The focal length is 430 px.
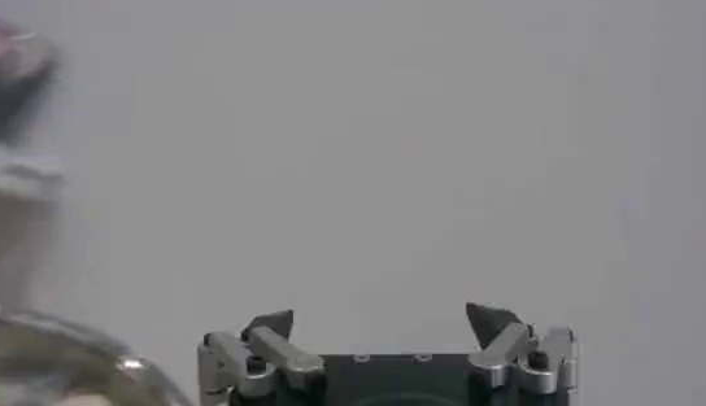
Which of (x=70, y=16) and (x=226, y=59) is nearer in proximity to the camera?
(x=226, y=59)

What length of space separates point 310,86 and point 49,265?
1.966 feet

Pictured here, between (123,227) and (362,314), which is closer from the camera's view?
(362,314)

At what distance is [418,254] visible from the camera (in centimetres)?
51.3

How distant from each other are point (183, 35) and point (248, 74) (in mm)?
200

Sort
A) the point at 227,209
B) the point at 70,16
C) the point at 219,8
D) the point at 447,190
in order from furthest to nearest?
1. the point at 70,16
2. the point at 219,8
3. the point at 227,209
4. the point at 447,190

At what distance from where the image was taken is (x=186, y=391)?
2.004 ft

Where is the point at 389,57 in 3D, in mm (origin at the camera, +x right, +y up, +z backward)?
(52, 205, -604)

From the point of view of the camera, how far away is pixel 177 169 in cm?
73.2

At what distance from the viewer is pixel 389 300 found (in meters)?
0.512

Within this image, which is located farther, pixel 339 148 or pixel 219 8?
pixel 219 8

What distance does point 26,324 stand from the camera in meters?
0.380

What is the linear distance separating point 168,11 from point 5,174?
0.424 m

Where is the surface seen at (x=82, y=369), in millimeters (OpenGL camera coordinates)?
(-257, -158, -399)

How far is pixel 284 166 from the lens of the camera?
642mm

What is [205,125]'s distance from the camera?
2.404ft

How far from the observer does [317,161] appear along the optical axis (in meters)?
0.618

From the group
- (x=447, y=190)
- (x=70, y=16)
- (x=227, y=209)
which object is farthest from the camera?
(x=70, y=16)

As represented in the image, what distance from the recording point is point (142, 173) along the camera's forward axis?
2.505 ft

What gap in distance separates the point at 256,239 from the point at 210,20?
0.447 m

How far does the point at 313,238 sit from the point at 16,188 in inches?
22.52

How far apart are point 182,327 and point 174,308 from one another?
3.5cm

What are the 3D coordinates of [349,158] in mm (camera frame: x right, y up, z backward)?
(-4, 61, -595)
